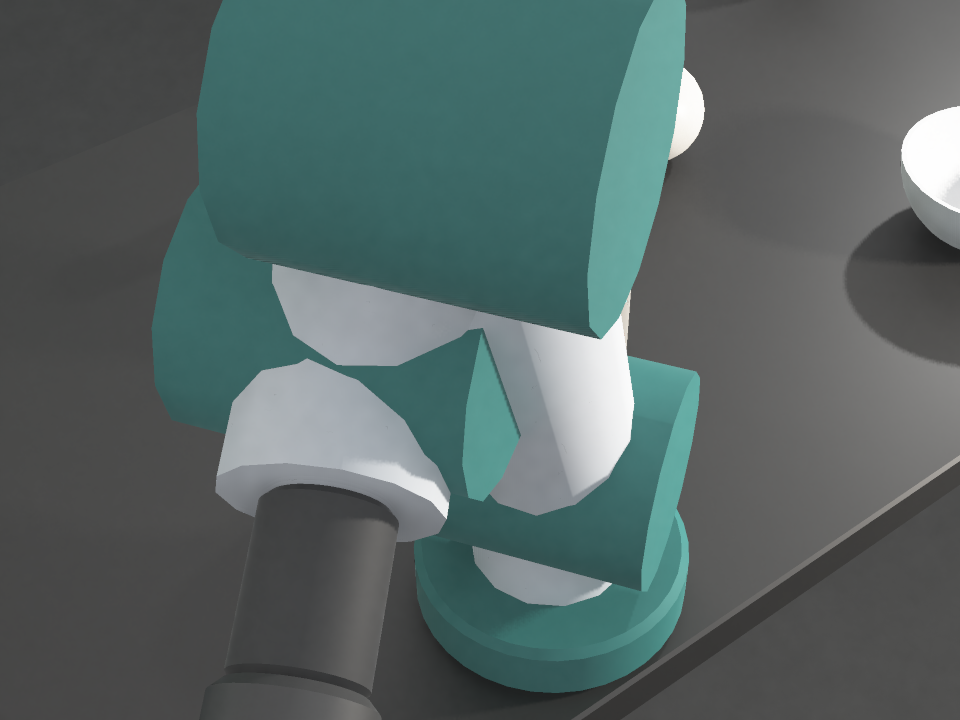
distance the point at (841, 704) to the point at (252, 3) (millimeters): 1316
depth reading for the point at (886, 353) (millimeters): 919
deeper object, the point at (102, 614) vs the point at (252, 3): point at (102, 614)
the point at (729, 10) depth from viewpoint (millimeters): 1179
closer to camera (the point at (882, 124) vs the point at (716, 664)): point at (882, 124)
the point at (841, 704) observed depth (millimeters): 1585
